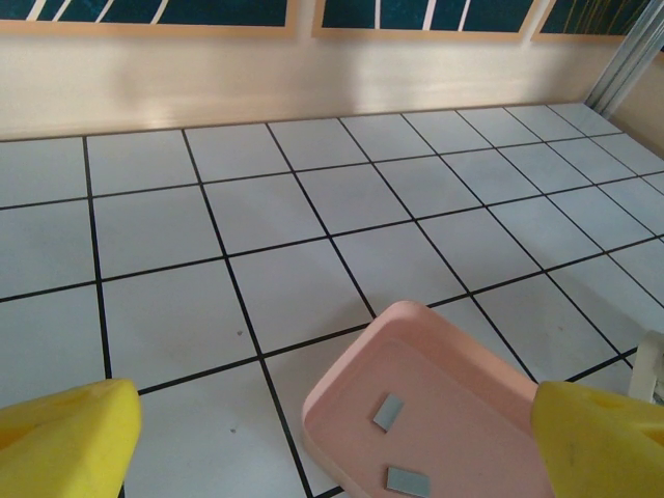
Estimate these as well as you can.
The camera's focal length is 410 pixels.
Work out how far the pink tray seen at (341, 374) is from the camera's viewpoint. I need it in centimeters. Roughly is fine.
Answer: The camera is 28 cm from the pink tray seen at (341, 374).
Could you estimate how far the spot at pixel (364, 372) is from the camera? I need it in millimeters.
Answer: Approximately 304 mm.
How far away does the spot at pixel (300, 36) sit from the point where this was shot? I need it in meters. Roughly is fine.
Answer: I'd estimate 0.45 m.
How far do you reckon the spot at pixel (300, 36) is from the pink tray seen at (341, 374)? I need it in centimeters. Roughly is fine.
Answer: My estimate is 37 cm.
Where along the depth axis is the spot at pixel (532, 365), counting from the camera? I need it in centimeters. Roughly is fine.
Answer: Somewhere near 34 cm.
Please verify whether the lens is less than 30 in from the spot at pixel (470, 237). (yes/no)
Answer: yes
